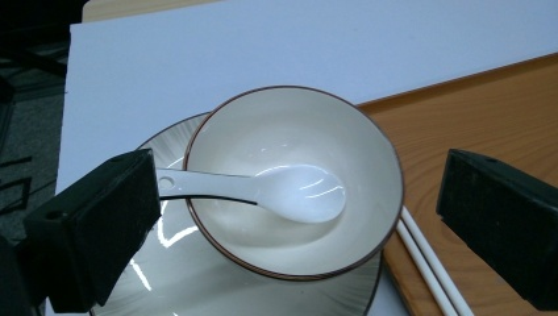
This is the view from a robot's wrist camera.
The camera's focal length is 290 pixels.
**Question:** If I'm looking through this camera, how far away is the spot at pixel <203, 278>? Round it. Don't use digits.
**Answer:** eighteen centimetres

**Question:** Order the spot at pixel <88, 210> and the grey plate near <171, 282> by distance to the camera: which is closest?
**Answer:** the spot at pixel <88, 210>

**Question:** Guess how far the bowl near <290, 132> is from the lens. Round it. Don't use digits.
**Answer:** nineteen centimetres

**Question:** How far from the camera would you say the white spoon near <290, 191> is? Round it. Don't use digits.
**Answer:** eighteen centimetres

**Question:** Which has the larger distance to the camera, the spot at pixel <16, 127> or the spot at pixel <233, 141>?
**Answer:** the spot at pixel <16, 127>

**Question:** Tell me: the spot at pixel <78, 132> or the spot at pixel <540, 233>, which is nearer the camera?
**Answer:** the spot at pixel <540, 233>

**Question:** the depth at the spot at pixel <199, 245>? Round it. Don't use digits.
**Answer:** nineteen centimetres

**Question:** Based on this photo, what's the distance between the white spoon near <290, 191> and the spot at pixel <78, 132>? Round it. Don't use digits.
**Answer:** twenty centimetres

